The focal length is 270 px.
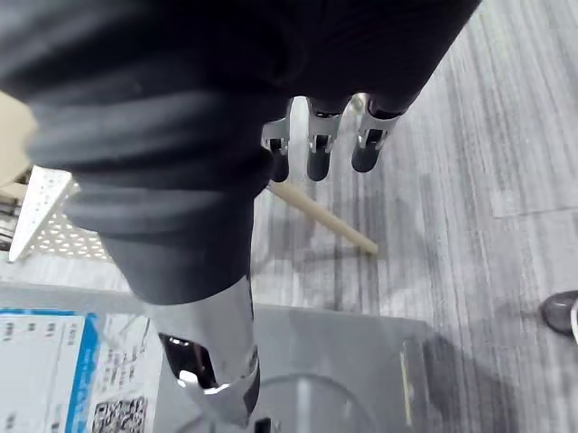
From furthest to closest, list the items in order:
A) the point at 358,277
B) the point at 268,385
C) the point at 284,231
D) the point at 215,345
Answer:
1. the point at 284,231
2. the point at 358,277
3. the point at 268,385
4. the point at 215,345

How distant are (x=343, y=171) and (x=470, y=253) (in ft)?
1.098

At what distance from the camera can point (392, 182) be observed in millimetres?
613

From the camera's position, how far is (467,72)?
583 mm

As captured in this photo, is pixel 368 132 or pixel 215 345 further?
pixel 368 132

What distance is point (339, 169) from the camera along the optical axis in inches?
27.85

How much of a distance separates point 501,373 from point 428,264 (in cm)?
19.6

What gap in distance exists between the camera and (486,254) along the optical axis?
1.557 ft

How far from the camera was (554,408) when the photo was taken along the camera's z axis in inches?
14.67

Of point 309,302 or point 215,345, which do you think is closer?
point 215,345

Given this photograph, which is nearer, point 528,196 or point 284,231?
point 528,196

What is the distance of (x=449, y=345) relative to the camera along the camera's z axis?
46.8cm

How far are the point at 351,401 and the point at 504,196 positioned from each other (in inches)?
18.01

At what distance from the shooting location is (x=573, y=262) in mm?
406

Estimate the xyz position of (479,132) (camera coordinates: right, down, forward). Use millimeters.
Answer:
(391, -188, 537)

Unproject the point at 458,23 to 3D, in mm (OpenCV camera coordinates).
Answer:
(40, -47, 62)

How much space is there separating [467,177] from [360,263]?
267 mm

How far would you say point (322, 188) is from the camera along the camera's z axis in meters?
0.722

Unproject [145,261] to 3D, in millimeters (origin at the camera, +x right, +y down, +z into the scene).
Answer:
(-27, 7, 54)

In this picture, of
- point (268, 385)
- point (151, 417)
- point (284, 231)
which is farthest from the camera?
point (284, 231)

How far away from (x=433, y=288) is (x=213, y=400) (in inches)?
20.95

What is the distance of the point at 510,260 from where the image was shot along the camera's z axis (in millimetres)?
453

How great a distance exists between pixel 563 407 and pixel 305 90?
1.873ft
